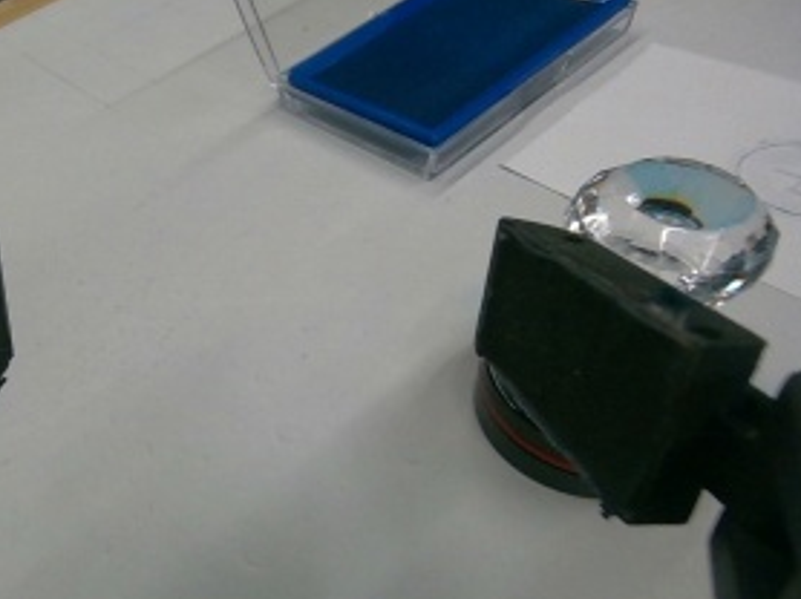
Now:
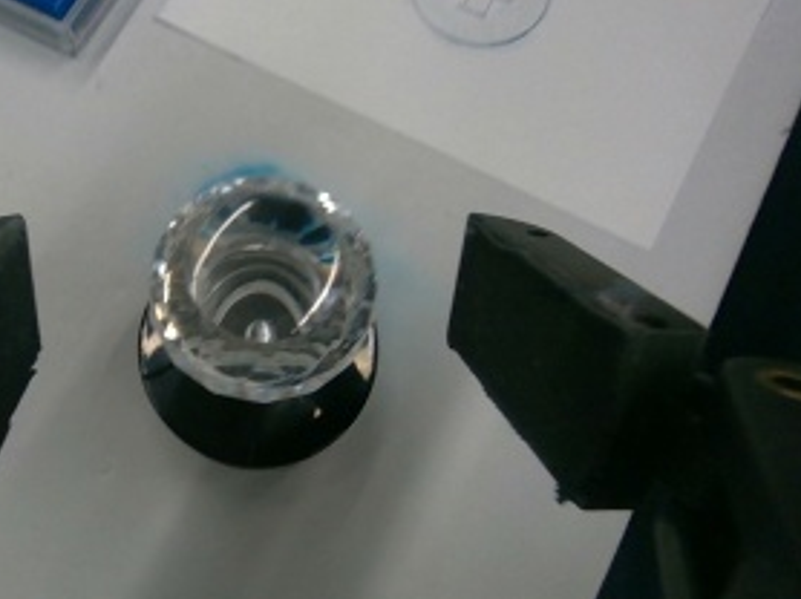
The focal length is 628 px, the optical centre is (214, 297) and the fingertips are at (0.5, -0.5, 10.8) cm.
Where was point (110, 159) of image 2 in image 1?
[450, 245]
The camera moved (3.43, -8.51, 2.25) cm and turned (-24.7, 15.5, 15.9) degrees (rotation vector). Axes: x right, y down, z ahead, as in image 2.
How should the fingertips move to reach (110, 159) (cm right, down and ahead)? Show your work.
In image 1: (450, 245)
Lens distortion: small
Corrected for the turn = (450, 245) rotated by (24.7, -15.5, -15.9) degrees = (226, -91)
Shift in y = -91 − 159 = -250 px
Pixels from centre = -91 − 297 = -388 px
Depth = (focal length × move down − pixels from centre × move ahead) / shift = (628 × (-8.51) − (-388) × 2.25) / (-250) = (-5344.28 − (-873)) / (-250) = -4471.28 / (-250) = 17.9 cm
Right of the camera = (x − centre x) × depth / focal length = (110 − 214) × 17.9 / 628 = -3.0 cm
Down from the camera = (y − centre y) × depth / focal length = (159 − 297) × 17.9 / 628 = -3.9 cm
Offset = (right, down, depth) − fingertips = (-3.0, -3.9, 17.9) − (0.5, -0.5, 10.8) = (-3.5, -3.4, 7.1) cm
Between the fingers? no
